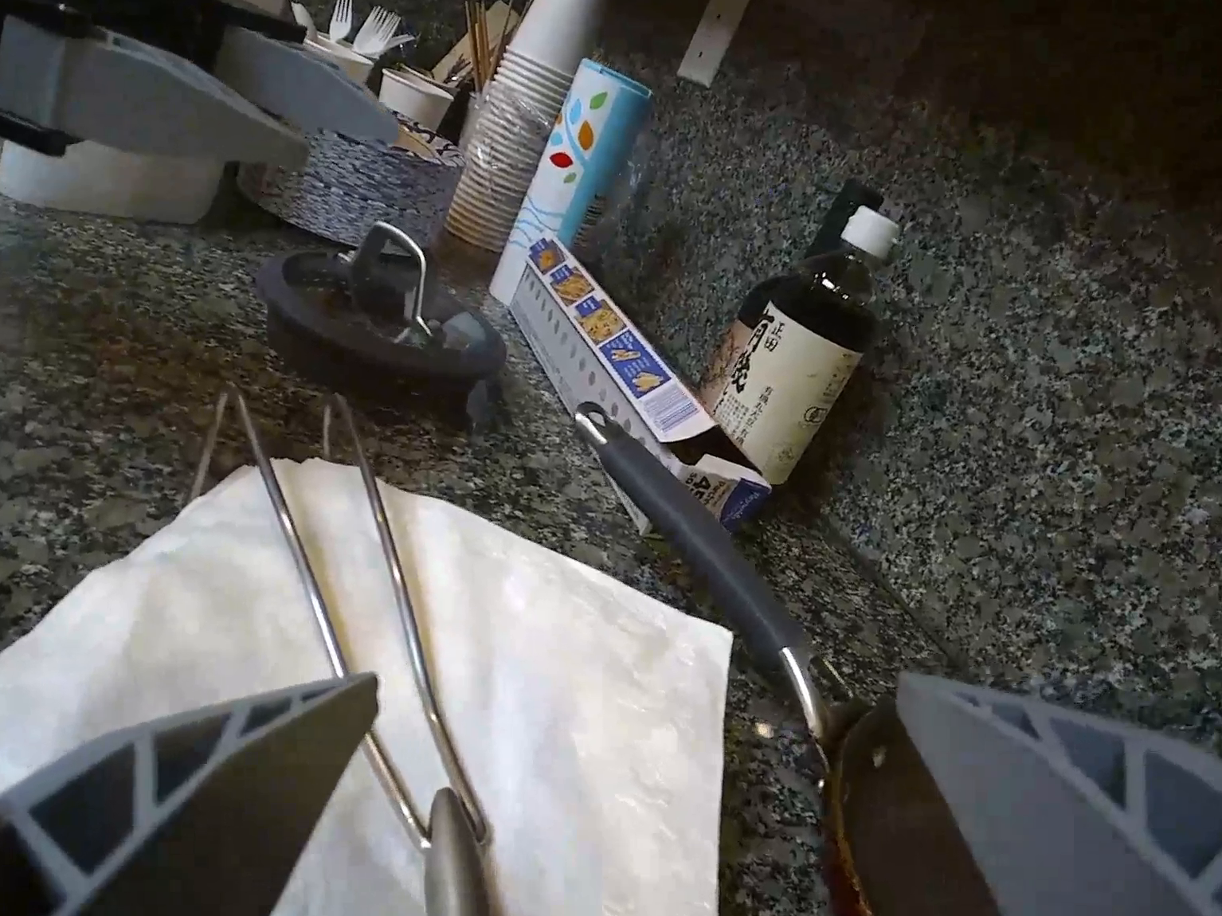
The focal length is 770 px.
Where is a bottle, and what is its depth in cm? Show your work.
Location: (812, 333)
Endpoints: (763, 311), (855, 367)
Span in the image = sqrt((855 - 763)^2 + (367 - 311)^2) = 108 px
Actual span: about 6.6 cm
Distance = focal length * actual span / span in the image = 770 * 6.6 / 108 = 47.1 cm
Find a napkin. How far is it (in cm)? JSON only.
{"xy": [578, 690], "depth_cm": 23.0}
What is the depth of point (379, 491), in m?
0.276
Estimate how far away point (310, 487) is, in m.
0.263
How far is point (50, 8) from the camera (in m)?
0.167
